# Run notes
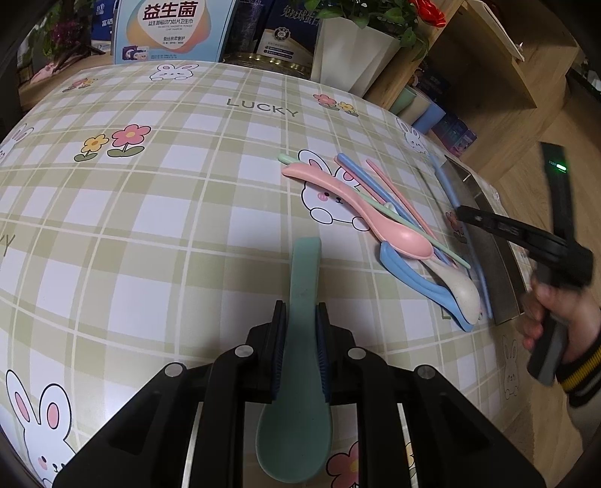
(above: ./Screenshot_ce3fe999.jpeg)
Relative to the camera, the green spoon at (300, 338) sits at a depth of 11.5cm.
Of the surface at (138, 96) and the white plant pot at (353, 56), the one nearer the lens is the surface at (138, 96).
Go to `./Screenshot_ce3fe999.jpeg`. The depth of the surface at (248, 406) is 9.8cm.
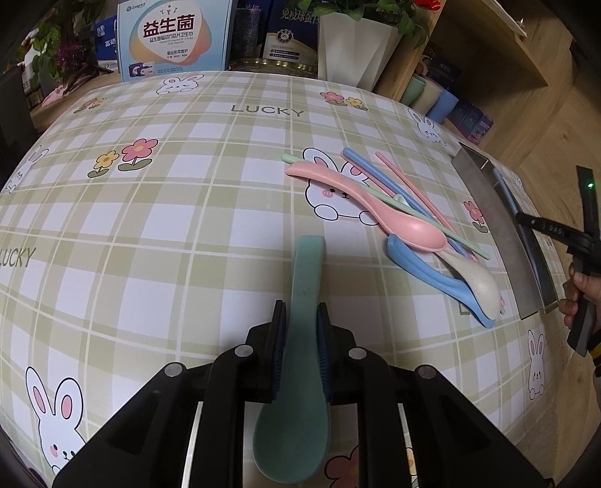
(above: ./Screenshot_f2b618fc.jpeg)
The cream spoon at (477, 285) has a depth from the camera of 14.7cm.
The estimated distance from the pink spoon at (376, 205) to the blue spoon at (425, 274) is 6.7cm.
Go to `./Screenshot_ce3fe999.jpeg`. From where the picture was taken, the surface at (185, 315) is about 11.1cm away.
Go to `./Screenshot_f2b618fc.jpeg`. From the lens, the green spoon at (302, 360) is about 10.6cm away.
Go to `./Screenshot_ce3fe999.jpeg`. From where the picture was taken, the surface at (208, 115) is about 20.3cm away.
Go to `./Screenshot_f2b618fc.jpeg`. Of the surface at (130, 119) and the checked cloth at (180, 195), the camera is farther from the surface at (130, 119).
